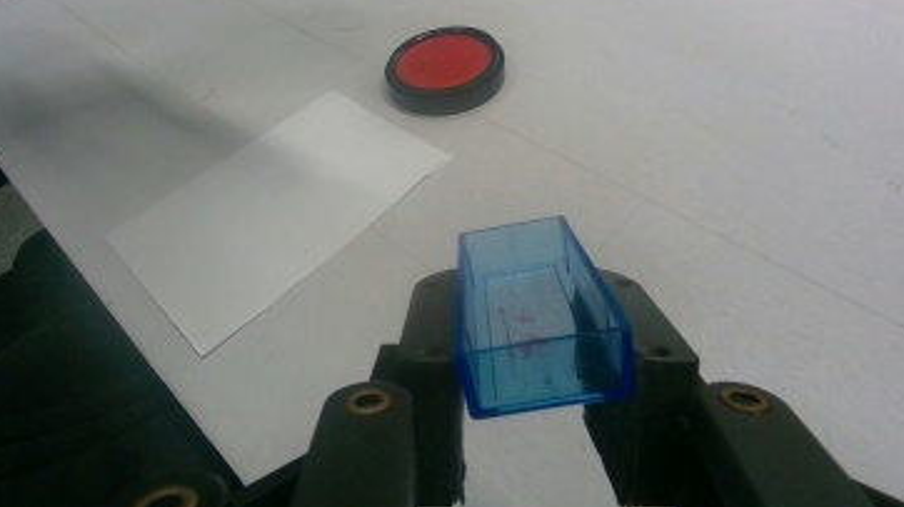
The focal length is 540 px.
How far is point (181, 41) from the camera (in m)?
0.380
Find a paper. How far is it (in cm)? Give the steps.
Location: (223, 246)
Endpoints: (155, 296), (384, 122)
Size in the image = √((384 - 155)² + (296 - 122)²) = 288 px
True size ≈ 14.5 cm
Depth = focal length · true size / size in the image = 540 · 14.5 / 288 = 27.2 cm
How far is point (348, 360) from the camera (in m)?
0.215
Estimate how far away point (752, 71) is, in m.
0.295
